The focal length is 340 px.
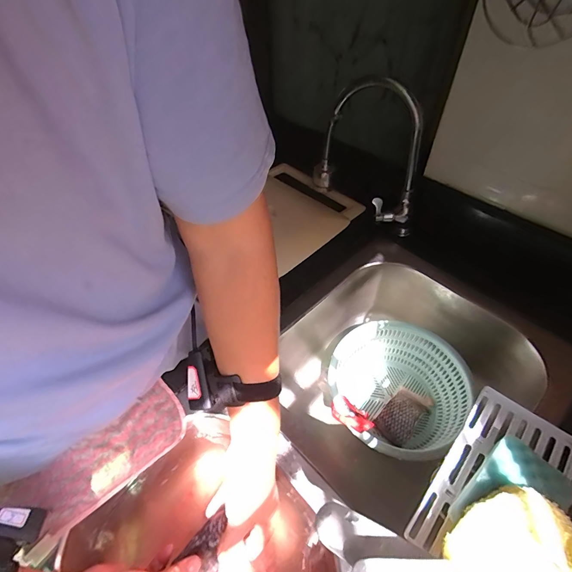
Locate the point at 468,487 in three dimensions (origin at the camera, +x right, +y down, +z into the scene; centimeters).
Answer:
(18.4, 20.2, 34.4)

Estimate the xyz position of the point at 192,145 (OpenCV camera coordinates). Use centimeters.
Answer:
(-6.4, -9.7, 23.5)

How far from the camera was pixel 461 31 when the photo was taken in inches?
20.02

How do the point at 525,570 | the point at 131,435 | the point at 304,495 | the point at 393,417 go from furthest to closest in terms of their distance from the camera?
the point at 393,417 → the point at 131,435 → the point at 304,495 → the point at 525,570

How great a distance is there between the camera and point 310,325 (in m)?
0.666

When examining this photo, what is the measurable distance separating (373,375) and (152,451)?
0.454 metres

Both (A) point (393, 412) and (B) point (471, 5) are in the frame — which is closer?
(B) point (471, 5)

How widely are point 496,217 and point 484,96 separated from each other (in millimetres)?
206

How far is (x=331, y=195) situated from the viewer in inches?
32.85

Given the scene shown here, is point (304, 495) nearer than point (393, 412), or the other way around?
point (304, 495)

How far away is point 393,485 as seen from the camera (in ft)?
1.958

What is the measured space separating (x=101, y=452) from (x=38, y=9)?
1.565 feet

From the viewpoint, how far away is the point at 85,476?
0.442 meters

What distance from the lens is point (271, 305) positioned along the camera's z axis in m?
0.345

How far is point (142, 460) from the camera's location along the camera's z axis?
468 mm

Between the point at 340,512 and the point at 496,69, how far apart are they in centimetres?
61.2

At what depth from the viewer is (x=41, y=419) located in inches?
11.66

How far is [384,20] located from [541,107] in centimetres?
32.6

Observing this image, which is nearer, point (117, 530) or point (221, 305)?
point (221, 305)

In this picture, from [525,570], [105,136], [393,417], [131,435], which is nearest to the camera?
[105,136]

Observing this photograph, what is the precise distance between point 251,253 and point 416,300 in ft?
1.642

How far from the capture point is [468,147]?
2.346 feet

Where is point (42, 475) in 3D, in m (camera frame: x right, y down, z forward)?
(-0.313, 0.243, 0.440)
